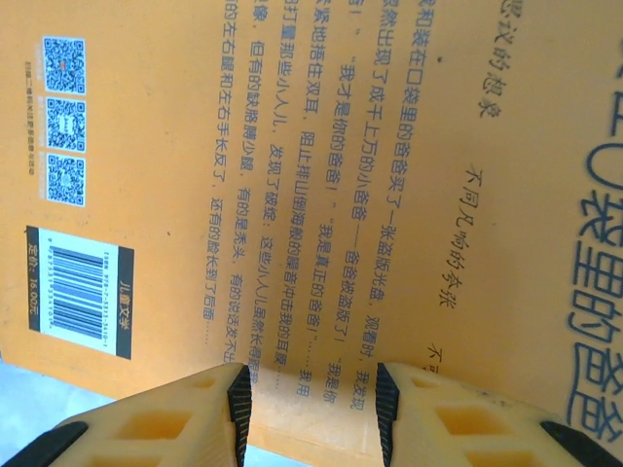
The 3D distance between the spot at pixel (456, 57) and the spot at pixel (432, 57) comes to 0.005 meters.
The distance from the camera to the spot at pixel (129, 55) is 0.093 meters.
Relative to the camera, the spot at pixel (116, 165) sits at a depth of 0.099 meters.
Relative to the camera, the spot at pixel (322, 176) sits at a depth of 0.087 meters.
In terms of distance to the camera, between the spot at pixel (432, 57) and the spot at pixel (263, 421) the larger belongs to the spot at pixel (263, 421).
Along the camera's viewing axis, the spot at pixel (456, 57) is 0.077 meters out.
